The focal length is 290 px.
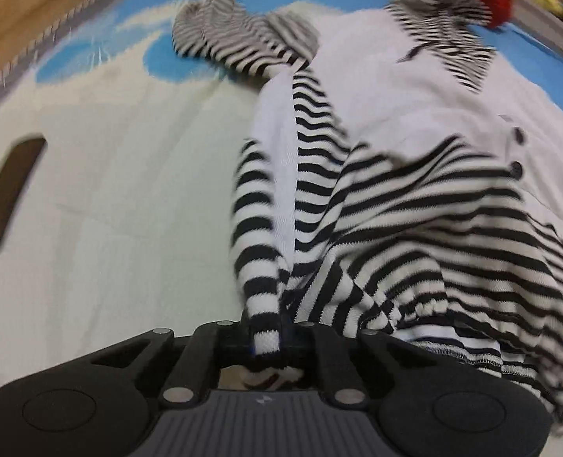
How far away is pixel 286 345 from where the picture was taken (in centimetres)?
9.6

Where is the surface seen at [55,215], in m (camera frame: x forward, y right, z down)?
(0.228, -0.226, -0.015)

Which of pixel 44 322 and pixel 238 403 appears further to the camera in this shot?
pixel 44 322

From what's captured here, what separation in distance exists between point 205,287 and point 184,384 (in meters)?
0.145

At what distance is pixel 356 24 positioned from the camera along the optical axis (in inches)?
14.92

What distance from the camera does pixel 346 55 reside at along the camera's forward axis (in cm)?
32.1

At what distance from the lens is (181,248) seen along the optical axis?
216 millimetres

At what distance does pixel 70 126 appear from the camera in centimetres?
28.6

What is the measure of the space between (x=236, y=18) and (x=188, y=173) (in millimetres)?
295

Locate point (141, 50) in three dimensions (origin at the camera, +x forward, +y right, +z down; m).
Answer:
(0.361, -0.216, -0.286)

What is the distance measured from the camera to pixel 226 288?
20.4 centimetres

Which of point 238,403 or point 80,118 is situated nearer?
point 238,403

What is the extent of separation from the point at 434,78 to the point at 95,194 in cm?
40.6

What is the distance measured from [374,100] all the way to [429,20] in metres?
0.403

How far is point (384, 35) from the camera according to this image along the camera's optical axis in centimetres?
36.7

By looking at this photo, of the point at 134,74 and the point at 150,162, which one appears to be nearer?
the point at 150,162

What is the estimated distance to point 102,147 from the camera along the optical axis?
10.48 inches
